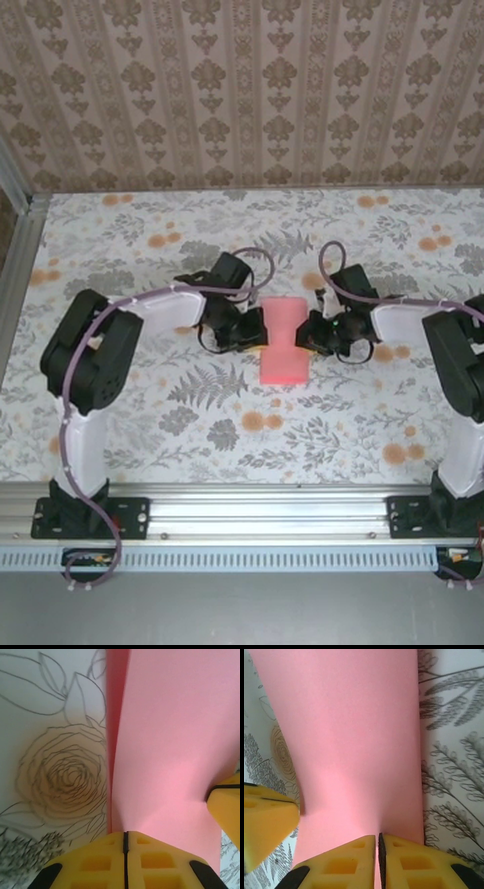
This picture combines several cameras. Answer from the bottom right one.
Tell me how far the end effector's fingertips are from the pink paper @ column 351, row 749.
47 mm away.

